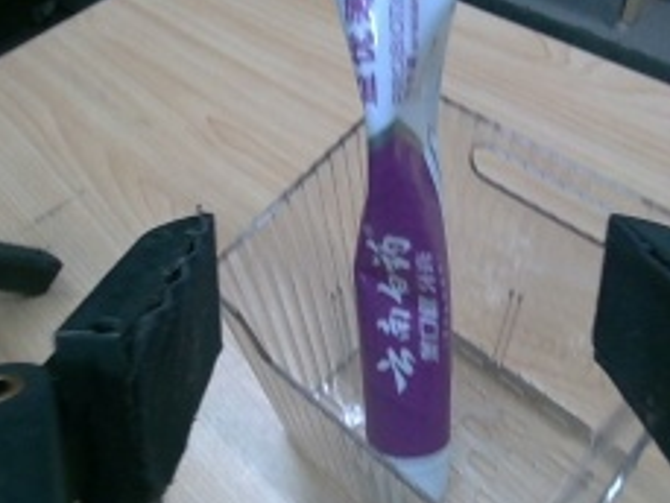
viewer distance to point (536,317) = 22.6 cm.
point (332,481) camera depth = 24.3 cm.
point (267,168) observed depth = 33.9 cm.
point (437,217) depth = 17.9 cm.
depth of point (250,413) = 26.1 cm.
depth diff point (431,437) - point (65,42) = -22.2 cm.
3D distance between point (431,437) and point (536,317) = 5.8 cm.
